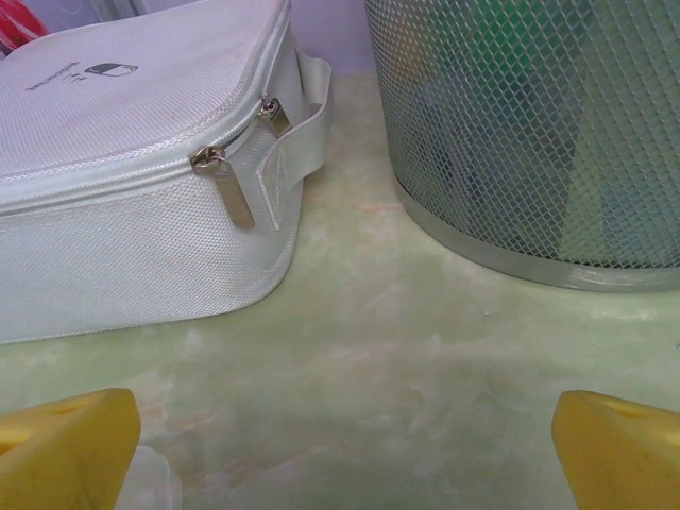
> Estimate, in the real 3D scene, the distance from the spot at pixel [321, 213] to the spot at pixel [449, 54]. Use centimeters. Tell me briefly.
It comes to 13.0cm.
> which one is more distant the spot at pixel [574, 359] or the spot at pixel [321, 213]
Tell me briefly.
That would be the spot at pixel [321, 213].
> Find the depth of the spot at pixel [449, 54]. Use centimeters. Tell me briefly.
Somewhere near 14.1cm.
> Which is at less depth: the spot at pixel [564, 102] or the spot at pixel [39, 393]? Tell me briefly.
The spot at pixel [564, 102], it seems.
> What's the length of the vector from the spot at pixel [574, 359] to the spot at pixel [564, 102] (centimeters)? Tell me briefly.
That's roughly 9.7cm.
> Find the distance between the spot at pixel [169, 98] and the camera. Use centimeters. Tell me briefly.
The camera is 17.9cm from the spot at pixel [169, 98].
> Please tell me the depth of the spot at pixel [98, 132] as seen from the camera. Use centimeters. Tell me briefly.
Close to 16.7cm.
